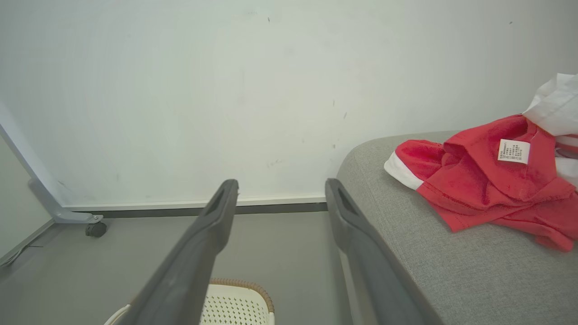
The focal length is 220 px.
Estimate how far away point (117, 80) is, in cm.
60.2
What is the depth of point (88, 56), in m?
0.57
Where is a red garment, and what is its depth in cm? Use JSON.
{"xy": [478, 189], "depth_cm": 24.2}
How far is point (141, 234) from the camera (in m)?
0.79
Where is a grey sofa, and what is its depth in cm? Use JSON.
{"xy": [451, 271], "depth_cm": 21.9}
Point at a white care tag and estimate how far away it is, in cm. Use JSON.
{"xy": [513, 150], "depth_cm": 23.8}
